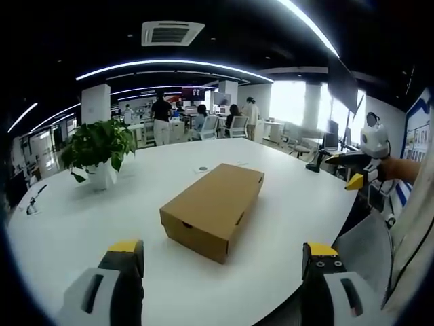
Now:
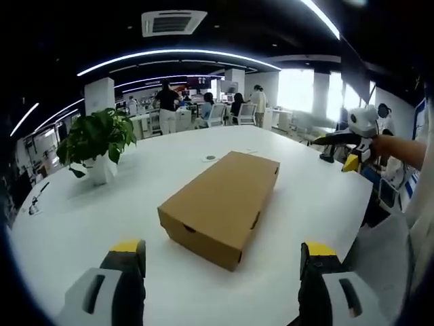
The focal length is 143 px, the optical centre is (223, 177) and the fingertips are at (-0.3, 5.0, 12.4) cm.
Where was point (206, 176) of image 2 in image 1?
[199, 185]
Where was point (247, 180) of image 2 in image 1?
[234, 188]
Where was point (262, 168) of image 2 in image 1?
[248, 178]
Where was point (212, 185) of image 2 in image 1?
[205, 192]
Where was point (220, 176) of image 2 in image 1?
[212, 184]
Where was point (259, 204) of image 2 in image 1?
[244, 207]
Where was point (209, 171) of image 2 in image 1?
[202, 180]
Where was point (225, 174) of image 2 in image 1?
[216, 183]
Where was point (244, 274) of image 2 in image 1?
[233, 267]
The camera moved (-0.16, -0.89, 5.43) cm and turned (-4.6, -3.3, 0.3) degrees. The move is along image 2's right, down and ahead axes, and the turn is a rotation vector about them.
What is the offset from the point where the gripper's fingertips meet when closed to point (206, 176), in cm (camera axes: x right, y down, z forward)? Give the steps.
Same point in image 1: (199, 185)
Lens distortion: small
Without the rotation = (199, 185) rotated by (4.6, 3.3, -0.3) degrees = (207, 174)
Shift in y = 174 - 176 = -2 px, too small to triangulate
Depth by eye ≈ 31.0 cm
Right of the camera ≈ -3.8 cm
Down from the camera ≈ -0.1 cm
From the fingertips = (right, down, depth) - fingertips = (-3.8, -0.1, 31.0) - (-0.3, 5.0, 12.4) = (-3.5, -5.1, 18.6) cm
Would closing now pinch that exact spot? no
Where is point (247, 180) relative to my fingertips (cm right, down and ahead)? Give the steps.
Same point in image 1: (234, 188)
Lens distortion: small
Without the rotation = (234, 188) rotated by (4.6, 3.3, -0.3) degrees = (242, 176)
Shift in x = 242 - 247 = -5 px, too small to triangulate
Depth by eye ≈ 30.0 cm
Right of the camera ≈ 4.9 cm
Down from the camera ≈ 0.7 cm
From the fingertips = (right, down, depth) - fingertips = (4.9, 0.7, 30.0) - (-0.3, 5.0, 12.4) = (5.2, -4.3, 17.6) cm
Would closing now pinch that exact spot? no
